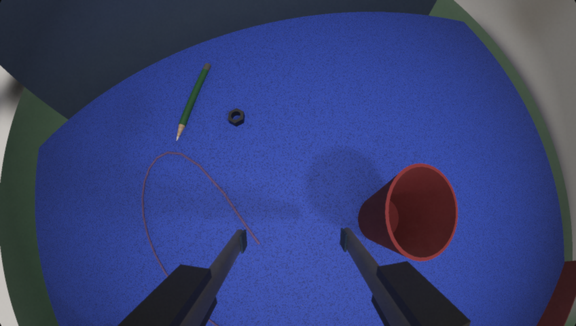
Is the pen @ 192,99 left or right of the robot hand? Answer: Left
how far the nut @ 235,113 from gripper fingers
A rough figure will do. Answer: About 7 inches
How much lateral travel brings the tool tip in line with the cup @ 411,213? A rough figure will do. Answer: 5 inches right
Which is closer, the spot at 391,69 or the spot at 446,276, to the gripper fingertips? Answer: The spot at 446,276
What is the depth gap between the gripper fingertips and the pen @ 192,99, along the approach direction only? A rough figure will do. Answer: About 4 inches
